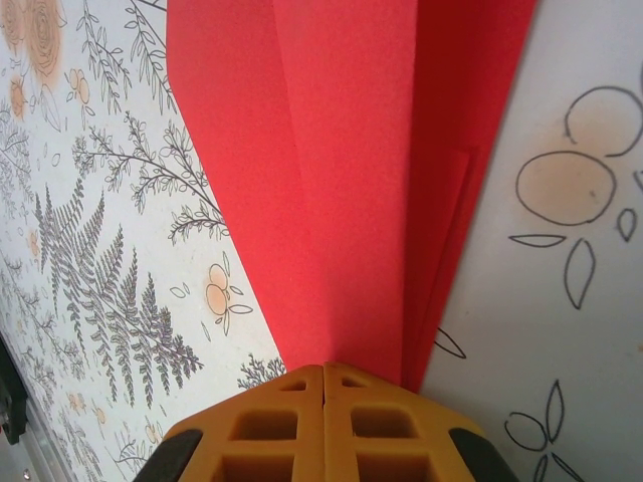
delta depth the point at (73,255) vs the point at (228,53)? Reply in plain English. With the point at (228,53) set to zero depth, the point at (73,255) sits at 0.096 m.
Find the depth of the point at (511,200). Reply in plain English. The z-distance from the camera to the point at (511,200) is 0.063 m.
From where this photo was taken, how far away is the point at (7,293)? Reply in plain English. The point at (7,293) has a depth from the camera of 0.297 m.
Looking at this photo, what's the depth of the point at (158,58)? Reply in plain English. The camera is separated from the point at (158,58) by 0.120 m.
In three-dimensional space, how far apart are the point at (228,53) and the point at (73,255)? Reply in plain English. Straight-line distance, the point at (228,53) to the point at (73,255): 0.148 m.
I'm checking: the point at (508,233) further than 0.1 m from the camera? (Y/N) N
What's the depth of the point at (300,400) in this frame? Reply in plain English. The distance from the camera to the point at (300,400) is 0.074 m.
